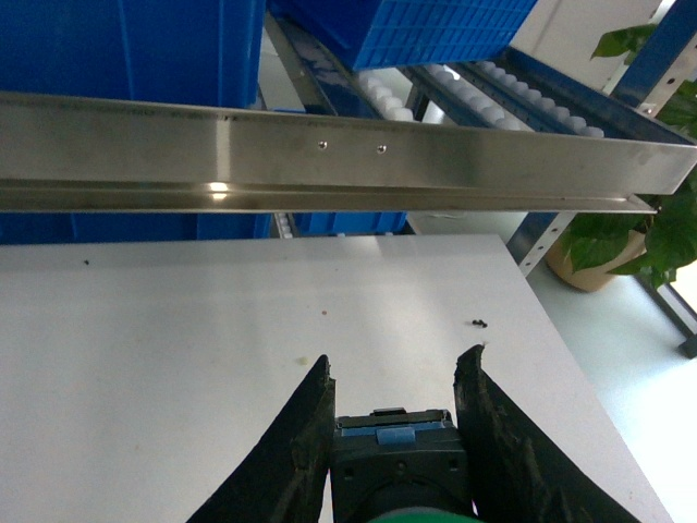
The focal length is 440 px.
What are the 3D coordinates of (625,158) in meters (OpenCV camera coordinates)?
(0.345, -0.141, 0.552)

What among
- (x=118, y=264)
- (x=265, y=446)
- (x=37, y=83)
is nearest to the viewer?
(x=265, y=446)

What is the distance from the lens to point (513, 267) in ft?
1.962

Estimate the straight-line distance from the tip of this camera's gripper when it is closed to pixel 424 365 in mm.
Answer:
367

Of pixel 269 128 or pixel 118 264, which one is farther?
pixel 118 264

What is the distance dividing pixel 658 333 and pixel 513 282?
57.12 inches

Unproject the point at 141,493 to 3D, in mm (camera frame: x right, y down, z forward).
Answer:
(-156, 164, 316)

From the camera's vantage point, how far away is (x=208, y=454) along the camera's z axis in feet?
1.126

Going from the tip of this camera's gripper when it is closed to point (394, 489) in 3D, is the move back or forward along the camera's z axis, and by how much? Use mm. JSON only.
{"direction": "back", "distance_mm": 21}

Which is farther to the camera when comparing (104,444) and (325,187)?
(325,187)

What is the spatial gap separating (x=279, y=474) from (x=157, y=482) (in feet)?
1.045

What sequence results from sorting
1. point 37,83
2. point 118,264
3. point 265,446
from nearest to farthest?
1. point 265,446
2. point 37,83
3. point 118,264

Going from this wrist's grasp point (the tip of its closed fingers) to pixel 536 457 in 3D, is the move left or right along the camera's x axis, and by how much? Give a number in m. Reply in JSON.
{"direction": "right", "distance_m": 0.019}

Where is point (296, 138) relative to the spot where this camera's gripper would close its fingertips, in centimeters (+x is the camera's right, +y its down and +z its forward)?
(-5.9, -13.6, 27.5)

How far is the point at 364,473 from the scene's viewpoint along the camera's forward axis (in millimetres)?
81

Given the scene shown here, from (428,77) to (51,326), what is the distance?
64.8cm

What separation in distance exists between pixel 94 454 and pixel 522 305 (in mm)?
475

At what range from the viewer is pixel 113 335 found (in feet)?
1.281

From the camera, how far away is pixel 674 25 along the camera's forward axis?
61.5 cm

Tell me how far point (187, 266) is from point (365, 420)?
40.9 cm

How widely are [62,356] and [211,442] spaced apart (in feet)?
0.490

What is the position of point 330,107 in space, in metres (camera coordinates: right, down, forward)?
(-0.023, -0.150, 0.403)

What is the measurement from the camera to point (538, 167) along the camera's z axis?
1.667 ft

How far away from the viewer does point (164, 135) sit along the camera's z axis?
1.097 feet

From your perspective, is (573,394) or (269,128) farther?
(573,394)

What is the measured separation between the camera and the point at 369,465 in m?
0.081

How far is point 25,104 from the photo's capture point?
29.3 centimetres
